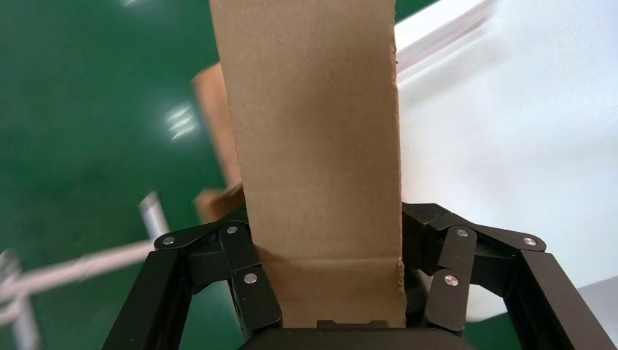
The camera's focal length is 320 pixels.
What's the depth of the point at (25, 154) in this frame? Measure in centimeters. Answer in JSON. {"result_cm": 71.1}
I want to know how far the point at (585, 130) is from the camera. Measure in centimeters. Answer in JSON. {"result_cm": 54.6}
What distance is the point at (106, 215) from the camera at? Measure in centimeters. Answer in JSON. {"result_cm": 67.8}
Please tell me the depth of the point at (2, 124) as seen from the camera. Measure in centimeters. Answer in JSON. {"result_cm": 71.5}
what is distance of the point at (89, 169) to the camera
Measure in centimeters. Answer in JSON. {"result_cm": 67.4}
